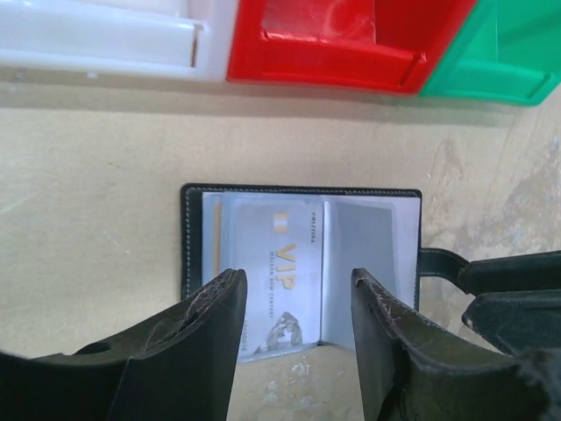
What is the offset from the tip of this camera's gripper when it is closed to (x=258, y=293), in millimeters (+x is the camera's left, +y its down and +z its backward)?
(19, 20, -66)

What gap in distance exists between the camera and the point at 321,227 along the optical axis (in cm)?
22.9

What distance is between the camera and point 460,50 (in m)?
0.207

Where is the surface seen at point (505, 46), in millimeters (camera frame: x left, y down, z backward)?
(-178, -130, -281)

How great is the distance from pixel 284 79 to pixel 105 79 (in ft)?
0.292

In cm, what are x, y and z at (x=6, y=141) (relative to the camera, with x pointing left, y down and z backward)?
(12.4, -3.1, -18.3)

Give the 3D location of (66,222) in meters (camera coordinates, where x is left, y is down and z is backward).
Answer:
(0.104, 0.006, -0.193)

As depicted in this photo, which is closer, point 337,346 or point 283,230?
point 283,230

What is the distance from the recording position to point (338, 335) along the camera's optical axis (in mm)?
233

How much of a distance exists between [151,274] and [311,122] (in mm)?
130

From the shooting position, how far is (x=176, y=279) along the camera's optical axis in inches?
8.38

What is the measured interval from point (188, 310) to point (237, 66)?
0.125 m

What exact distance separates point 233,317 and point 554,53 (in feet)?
0.937

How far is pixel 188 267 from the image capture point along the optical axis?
20.7 cm

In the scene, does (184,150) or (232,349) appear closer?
(232,349)

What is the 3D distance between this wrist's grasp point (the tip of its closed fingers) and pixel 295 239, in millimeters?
74

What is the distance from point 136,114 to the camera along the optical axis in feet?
0.662

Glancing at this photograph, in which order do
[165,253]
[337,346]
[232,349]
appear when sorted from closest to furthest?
1. [232,349]
2. [165,253]
3. [337,346]

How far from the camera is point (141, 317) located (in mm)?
207

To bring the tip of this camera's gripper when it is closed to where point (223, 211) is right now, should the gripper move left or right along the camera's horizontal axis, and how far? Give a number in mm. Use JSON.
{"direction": "left", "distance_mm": 37}

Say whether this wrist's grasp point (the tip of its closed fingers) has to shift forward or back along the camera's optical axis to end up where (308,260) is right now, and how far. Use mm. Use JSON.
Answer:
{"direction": "forward", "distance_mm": 78}

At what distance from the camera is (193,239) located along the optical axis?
8.15 inches

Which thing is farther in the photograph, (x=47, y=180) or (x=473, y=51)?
(x=473, y=51)

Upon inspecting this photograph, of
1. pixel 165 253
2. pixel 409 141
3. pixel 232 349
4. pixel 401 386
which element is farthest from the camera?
pixel 409 141

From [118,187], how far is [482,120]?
271mm

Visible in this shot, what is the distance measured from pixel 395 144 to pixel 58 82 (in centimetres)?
20.2

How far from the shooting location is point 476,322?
0.428ft
